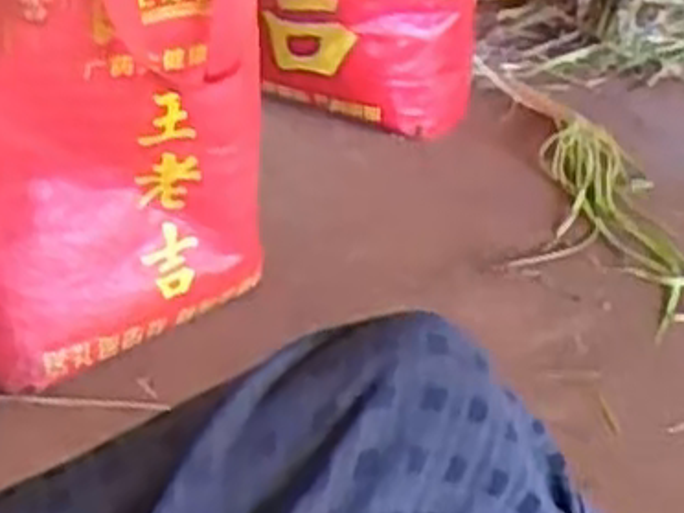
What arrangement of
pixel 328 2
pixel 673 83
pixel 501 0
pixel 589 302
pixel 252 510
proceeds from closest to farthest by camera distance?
1. pixel 252 510
2. pixel 589 302
3. pixel 328 2
4. pixel 673 83
5. pixel 501 0

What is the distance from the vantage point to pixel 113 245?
1.058 meters

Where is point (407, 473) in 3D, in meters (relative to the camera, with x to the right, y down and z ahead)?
(0.024, 0.079, 0.466)

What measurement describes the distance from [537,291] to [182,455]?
0.780 m

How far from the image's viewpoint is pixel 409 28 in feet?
4.580

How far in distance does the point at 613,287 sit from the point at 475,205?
0.278 metres

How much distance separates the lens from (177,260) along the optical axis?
1084 mm

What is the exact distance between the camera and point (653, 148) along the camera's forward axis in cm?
151.3

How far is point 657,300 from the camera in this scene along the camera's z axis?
45.72 inches

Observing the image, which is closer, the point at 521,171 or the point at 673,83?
the point at 521,171

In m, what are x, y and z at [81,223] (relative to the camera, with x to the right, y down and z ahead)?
(-0.210, -0.027, 1.038)

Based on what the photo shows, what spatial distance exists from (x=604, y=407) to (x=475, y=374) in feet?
1.898

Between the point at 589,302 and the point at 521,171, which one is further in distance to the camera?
the point at 521,171

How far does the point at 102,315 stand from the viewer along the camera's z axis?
105.4 centimetres

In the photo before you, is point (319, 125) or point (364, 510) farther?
point (319, 125)

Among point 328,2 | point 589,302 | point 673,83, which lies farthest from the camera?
point 673,83

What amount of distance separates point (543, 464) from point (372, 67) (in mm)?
963

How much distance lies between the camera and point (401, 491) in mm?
466

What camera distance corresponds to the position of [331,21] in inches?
54.50

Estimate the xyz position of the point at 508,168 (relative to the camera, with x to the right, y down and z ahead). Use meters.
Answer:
(0.190, -0.101, 1.436)

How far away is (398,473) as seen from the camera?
0.466 metres

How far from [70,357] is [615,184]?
2.087ft

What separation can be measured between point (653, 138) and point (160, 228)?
713 millimetres
